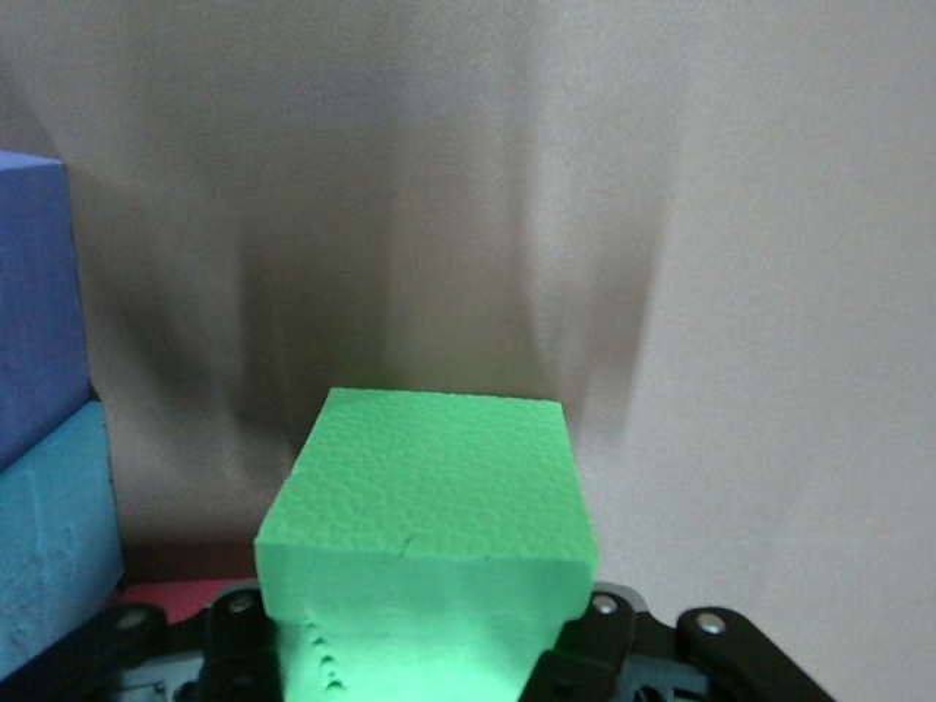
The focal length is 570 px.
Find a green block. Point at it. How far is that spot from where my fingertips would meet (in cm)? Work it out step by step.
Where the fingertips would meet: at (437, 571), depth ≈ 16.4 cm
Green block: at (427, 555), depth ≈ 9.6 cm
Forward = object depth − fingertip depth = 9.6 − 16.4 = -6.8 cm
Right of the fingertips ≈ 0.3 cm
Down from the fingertips ≈ -2.9 cm
Distance = √(forward² + right² + down²) = √((-6.8)² + 0.3² + (-2.9)²) = 7.4 cm
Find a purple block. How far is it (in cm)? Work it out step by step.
Position in the image: (44, 357)
Edge pixels: (45, 158), (45, 436)
Size in pixels = 436 − 158 = 278 px
Real size ≈ 6.2 cm
Depth = focal length × real size ÷ size in pixels = 570 × 6.2 ÷ 278 = 12.7 cm
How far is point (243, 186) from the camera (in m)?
0.127
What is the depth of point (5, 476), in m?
0.116
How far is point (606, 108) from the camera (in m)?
0.124
